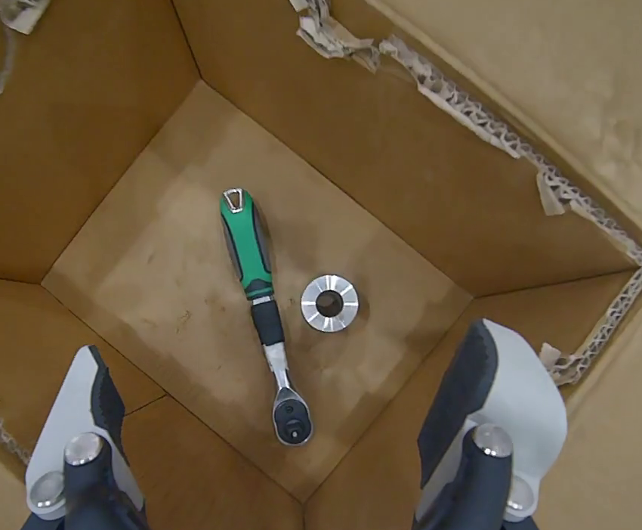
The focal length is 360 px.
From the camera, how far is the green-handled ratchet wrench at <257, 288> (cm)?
27.8 cm
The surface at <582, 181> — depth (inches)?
5.9 in
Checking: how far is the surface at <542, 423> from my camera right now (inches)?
3.1 in
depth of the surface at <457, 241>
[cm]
24.8 cm
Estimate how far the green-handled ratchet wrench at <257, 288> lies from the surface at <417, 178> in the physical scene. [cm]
13.8 cm
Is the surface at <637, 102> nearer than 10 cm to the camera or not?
no
